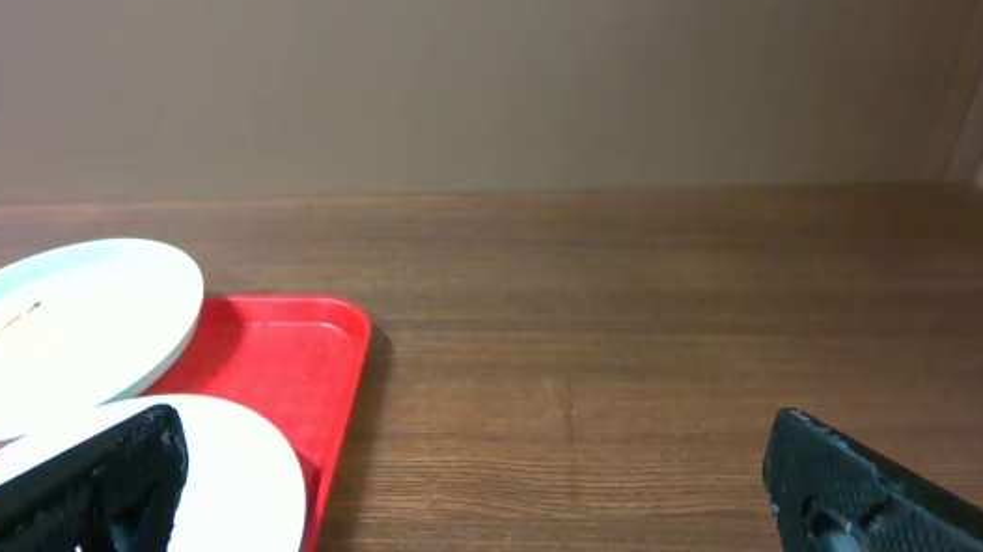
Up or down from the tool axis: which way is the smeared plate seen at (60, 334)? Down
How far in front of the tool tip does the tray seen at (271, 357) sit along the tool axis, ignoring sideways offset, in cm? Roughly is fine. About 25 centimeters
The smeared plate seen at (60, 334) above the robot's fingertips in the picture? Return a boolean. True
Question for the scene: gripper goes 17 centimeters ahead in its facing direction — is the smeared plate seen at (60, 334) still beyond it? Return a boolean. True
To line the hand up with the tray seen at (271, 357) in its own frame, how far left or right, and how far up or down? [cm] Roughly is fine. Left: 14 centimeters / down: 18 centimeters
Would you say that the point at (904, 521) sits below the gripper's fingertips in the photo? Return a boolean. True
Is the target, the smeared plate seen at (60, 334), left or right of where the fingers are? Left
